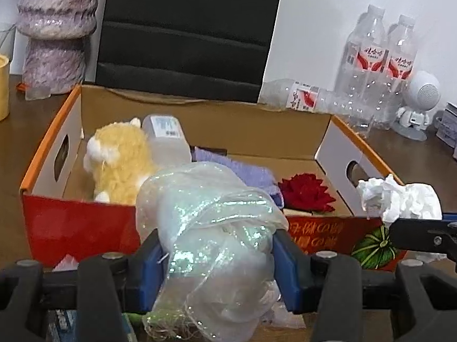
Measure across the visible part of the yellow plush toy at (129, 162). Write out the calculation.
True span: about 5.3 cm
Opposite edges: (90, 173), (151, 156)
Span in pixels = sqrt((151 - 90)^2 + (173 - 156)^2) = 63 px
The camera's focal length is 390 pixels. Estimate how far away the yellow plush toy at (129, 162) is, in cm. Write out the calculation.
Distance from the camera = focal length * true span / span in pixels = 390 * 5.3 / 63 = 32.8 cm
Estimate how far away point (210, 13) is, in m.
0.555
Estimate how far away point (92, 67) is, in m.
0.668
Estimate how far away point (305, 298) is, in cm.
9.9
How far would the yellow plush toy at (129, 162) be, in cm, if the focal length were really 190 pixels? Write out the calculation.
Distance from the camera = focal length * true span / span in pixels = 190 * 5.3 / 63 = 16.0 cm
